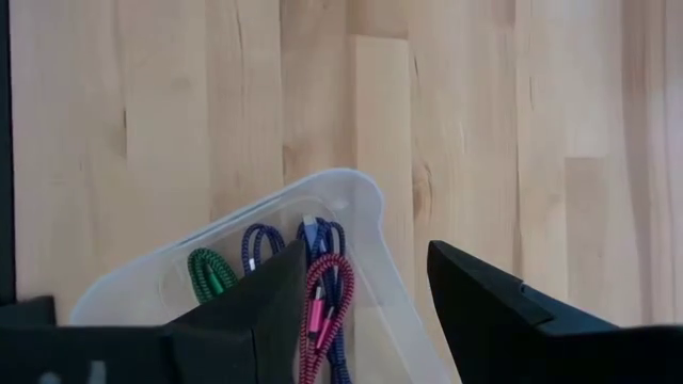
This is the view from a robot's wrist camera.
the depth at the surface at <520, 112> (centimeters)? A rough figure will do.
approx. 28 centimeters
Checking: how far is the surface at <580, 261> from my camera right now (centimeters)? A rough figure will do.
approx. 29 centimeters
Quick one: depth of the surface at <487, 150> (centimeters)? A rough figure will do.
approx. 27 centimeters
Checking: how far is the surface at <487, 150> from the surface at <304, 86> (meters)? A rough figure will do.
approx. 0.15 meters
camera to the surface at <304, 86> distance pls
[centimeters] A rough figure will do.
approx. 23 centimeters
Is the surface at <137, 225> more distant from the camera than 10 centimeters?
yes
